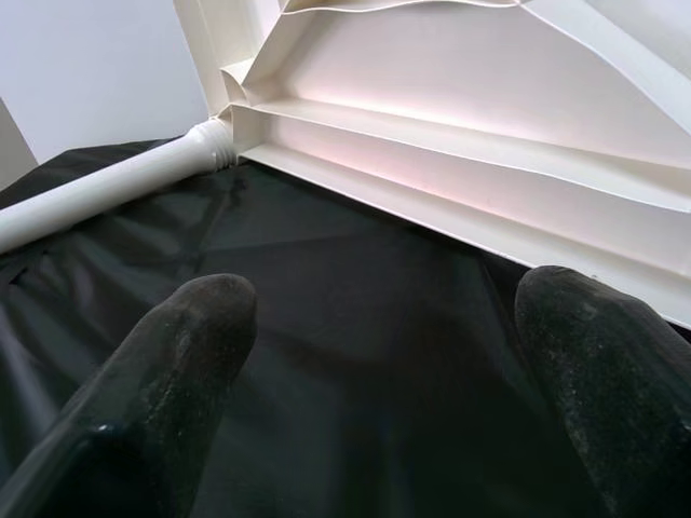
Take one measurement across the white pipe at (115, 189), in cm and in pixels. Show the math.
True size ≈ 3.4 cm
Opposite edges: (107, 167), (121, 203)
Size in pixels = √((121 − 107)² + (203 − 167)²) = 39 px
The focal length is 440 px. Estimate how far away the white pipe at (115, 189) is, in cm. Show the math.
Depth = focal length × true size ÷ size in pixels = 440 × 3.4 ÷ 39 = 38.4 cm
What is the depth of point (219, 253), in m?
0.318
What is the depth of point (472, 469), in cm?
16.9
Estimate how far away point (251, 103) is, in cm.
37.8
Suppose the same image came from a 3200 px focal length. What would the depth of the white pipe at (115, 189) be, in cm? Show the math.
Depth = focal length × true size ÷ size in pixels = 3200 × 3.4 ÷ 39 = 279.0 cm
